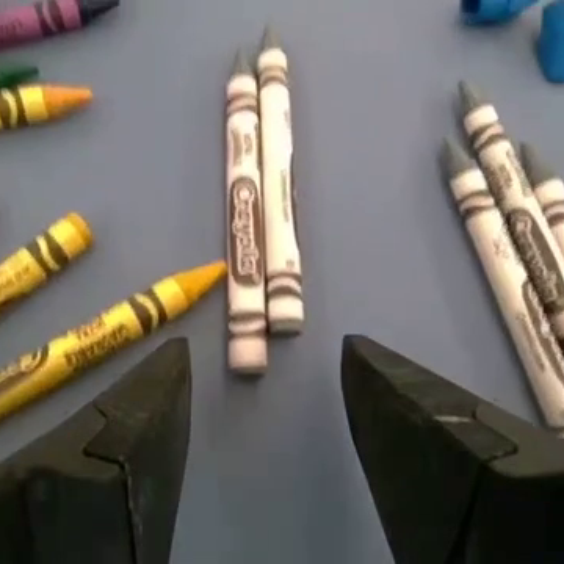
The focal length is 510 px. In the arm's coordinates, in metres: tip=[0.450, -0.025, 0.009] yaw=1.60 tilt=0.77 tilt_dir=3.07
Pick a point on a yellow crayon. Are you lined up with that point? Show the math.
Yellow crayon: at (41, 368)
Where the gripper would land, going straight down: (265, 371)
Error right in the image ≈ -0.048 m
Error up in the image ≈ -0.002 m
Image right, in the arm's axes = (cos(yaw), sin(yaw)) = (cos(1.60), sin(1.60)) = (-0.029, 1.000)
Image up, in the arm's axes = (-sin(yaw), cos(yaw)) = (-1.000, -0.029)
Move = error right * image right + error up * image up = -0.048 * (-0.029, 1.000) + (-0.002) * (-1.000, -0.029) = (0.003, -0.048) m
Goal = tip + move = (0.450, -0.025) + (0.003, -0.048) = (0.453, -0.073) m
Length of the move = sqrt(0.003^2 + (-0.048)^2) = 0.048 m
Lined up (within 0.02 m)? 0.048 >= 0.02, so no
